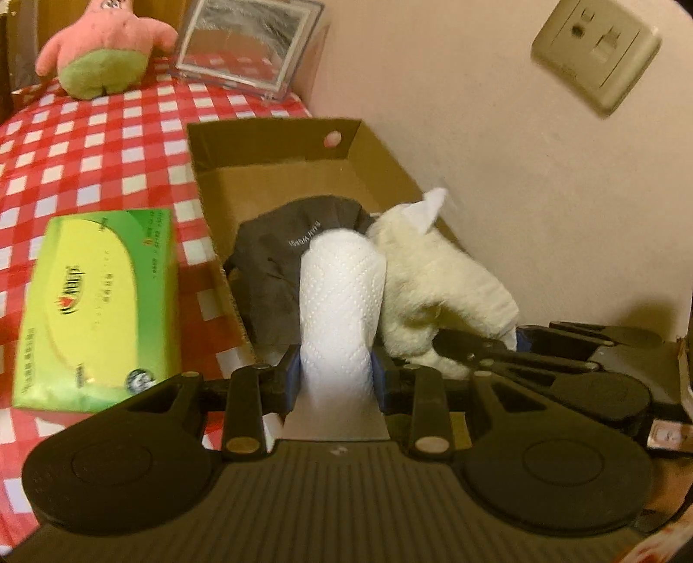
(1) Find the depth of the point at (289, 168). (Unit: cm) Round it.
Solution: 37 centimeters
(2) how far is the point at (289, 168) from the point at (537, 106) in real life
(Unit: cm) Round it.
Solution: 28 centimeters
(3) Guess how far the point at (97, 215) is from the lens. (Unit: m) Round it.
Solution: 0.17 meters
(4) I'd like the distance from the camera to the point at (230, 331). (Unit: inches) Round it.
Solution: 9 inches
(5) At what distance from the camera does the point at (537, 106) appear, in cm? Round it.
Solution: 19 centimeters
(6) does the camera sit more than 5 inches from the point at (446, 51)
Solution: yes
